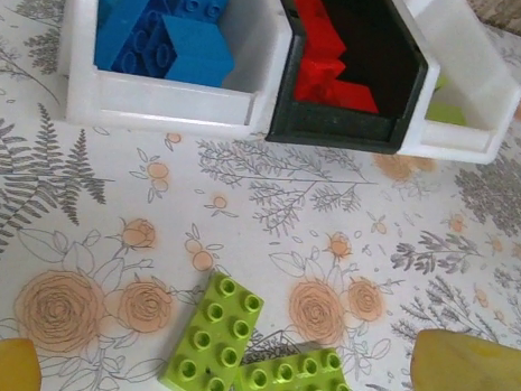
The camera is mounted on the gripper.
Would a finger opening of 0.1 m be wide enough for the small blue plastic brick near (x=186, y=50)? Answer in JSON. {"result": true}
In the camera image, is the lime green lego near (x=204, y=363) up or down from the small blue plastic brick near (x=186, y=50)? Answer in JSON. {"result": "down"}
